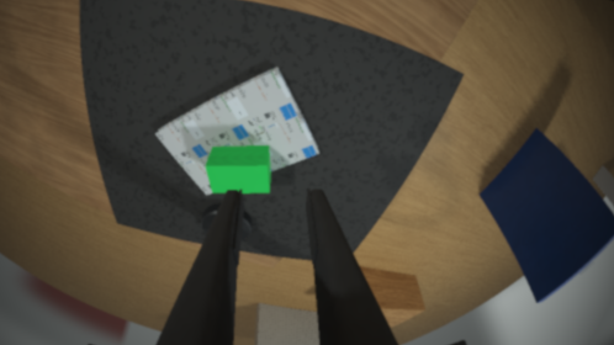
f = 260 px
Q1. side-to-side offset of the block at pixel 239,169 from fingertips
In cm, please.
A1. Left: 4.3 centimetres.

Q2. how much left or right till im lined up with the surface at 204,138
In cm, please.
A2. Left: 9.4 centimetres.

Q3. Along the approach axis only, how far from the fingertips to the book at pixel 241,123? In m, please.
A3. 0.208 metres.

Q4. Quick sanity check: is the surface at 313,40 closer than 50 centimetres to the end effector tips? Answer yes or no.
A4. Yes.

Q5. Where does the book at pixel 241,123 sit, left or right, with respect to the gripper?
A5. Left.

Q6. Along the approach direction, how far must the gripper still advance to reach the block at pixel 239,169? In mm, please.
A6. 164 millimetres.

